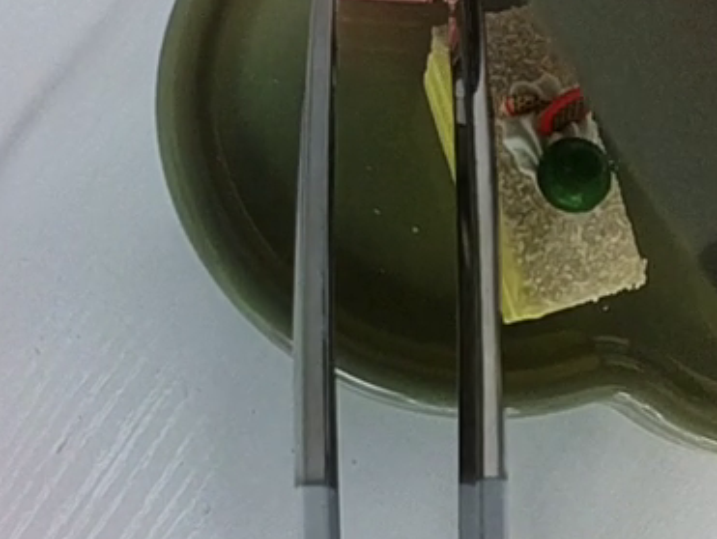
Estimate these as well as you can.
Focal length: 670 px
What's the as-the-crow-flies distance from the point at (244, 153) to the point at (489, 468) in cm? -> 10.8 cm
What's the as-the-crow-flies distance from the point at (640, 483) to the point at (169, 526) in cm? -> 12.3 cm
What's the as-the-crow-flies distance from the point at (605, 223) to the point at (528, 425) in cm? -> 6.0 cm
checking depth order, the point at (244, 153) or the point at (605, 223) nearer the camera? -> the point at (605, 223)
How much farther from the viewer is the point at (294, 20) than the point at (489, 468) in cm? -> 8.7 cm
How far away from the viewer does the point at (169, 526) sit in cm? -> 15.9 cm
